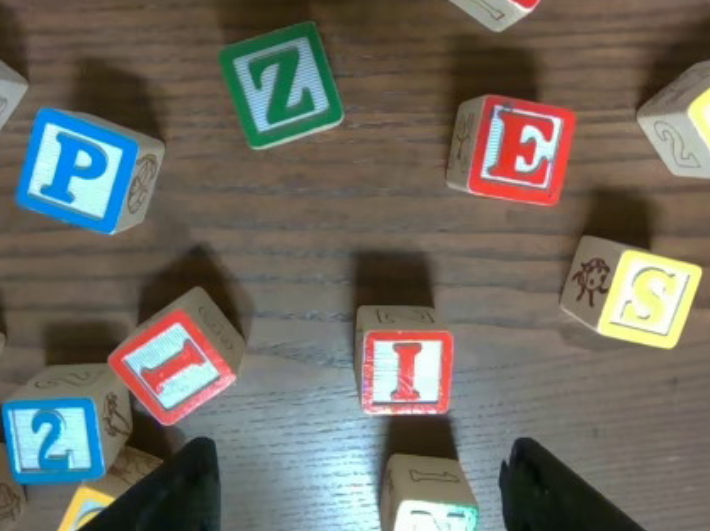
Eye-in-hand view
To find the yellow cube at pixel (634, 285) in a copy of this photo flipped top-to-bottom, should you look on the left or right? Answer in JSON.
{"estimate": "right"}
Which direction, left or right, is a sideways-moving arm going if it passes over the yellow cube at pixel (634, 285) before the green cube at pixel (276, 68)? Answer in JSON.
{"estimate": "left"}
